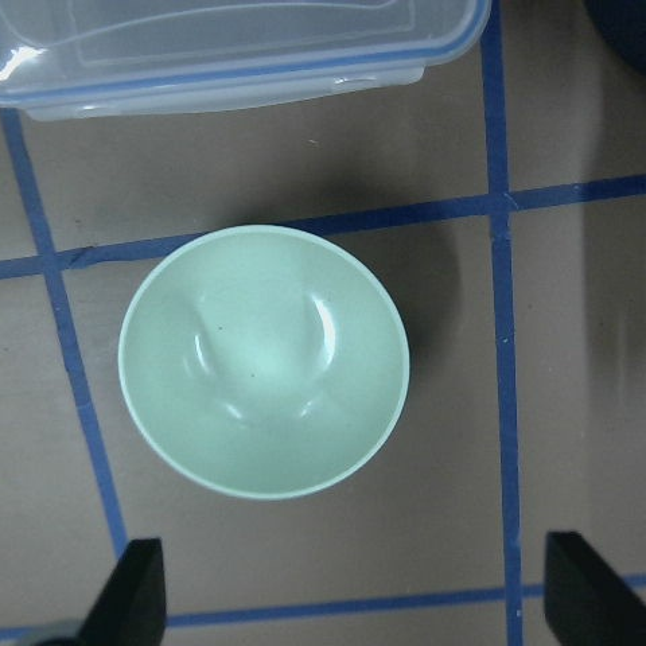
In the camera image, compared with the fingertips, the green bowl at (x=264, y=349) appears higher.
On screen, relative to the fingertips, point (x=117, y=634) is lower.
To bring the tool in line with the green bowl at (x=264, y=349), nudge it left.
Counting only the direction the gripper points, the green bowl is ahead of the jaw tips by 0.182 m.
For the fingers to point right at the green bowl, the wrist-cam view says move up.
